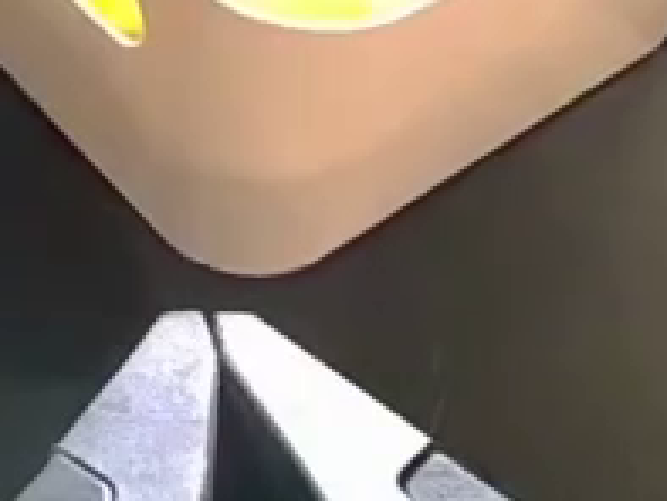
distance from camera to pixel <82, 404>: 223 mm
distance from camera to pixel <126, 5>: 234 mm
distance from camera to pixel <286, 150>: 212 mm
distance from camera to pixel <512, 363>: 251 mm
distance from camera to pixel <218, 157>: 217 mm
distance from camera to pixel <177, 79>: 207 mm
